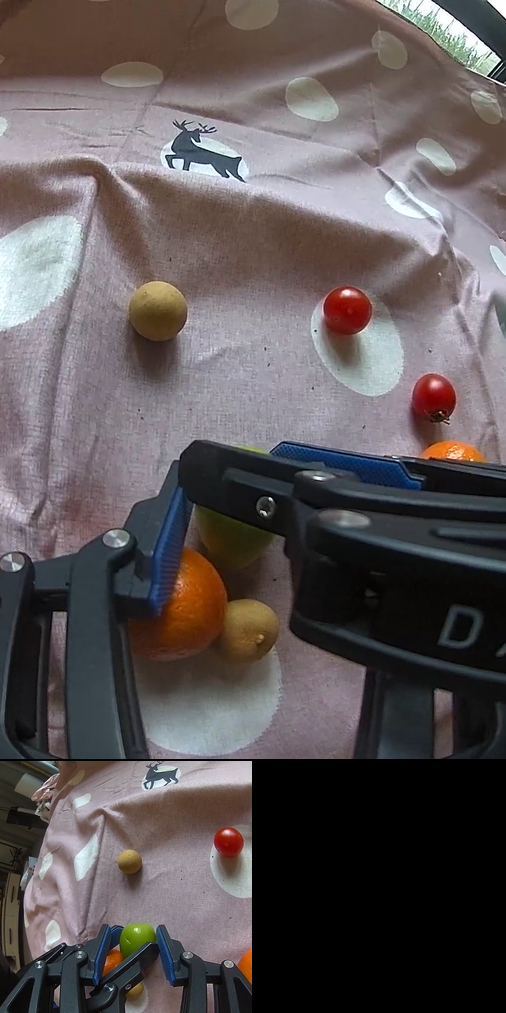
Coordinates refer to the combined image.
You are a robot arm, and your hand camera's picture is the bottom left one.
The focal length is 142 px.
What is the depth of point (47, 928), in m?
0.254
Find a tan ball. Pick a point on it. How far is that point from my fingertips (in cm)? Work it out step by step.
Where the fingertips would meet: at (134, 931), depth ≈ 12.9 cm
Tan ball: at (129, 861), depth ≈ 14.8 cm
Ahead = object depth − fingertip depth = 14.8 − 12.9 = 1.9 cm
Right of the fingertips ≈ -0.5 cm
Down from the fingertips ≈ -6.9 cm
Distance = √(ahead² + right² + down²) = √(1.9² + (-0.5)² + (-6.9)²) = 7.2 cm
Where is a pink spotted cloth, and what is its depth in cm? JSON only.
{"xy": [180, 810], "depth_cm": 12.5}
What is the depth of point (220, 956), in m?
0.098
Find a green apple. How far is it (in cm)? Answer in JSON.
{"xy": [137, 940], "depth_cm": 11.6}
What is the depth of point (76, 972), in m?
0.062
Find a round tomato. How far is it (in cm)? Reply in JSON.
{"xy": [228, 842], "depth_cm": 9.4}
